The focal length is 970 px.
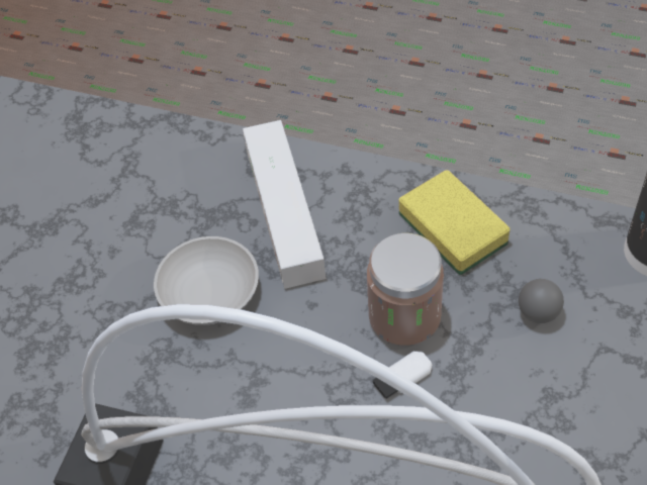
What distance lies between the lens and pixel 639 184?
2.210 meters

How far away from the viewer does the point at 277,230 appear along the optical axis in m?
0.978

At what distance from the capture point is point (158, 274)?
96.8 centimetres

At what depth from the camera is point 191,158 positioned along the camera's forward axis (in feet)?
3.584

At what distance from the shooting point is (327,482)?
2.806 ft

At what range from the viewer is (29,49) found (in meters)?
2.609

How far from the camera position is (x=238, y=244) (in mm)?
984

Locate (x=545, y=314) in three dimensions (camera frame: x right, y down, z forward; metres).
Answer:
(0.208, 0.068, 0.909)

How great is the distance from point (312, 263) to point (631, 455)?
343mm

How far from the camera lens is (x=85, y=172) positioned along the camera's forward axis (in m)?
1.090

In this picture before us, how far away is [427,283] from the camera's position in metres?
0.858

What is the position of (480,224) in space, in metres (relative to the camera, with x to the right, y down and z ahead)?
(0.158, -0.018, 0.978)

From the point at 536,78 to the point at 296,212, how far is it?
1.591 meters

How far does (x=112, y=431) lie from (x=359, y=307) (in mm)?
266

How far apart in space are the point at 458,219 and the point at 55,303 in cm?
41.5

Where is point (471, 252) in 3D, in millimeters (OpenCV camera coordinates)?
(146, 9, 959)
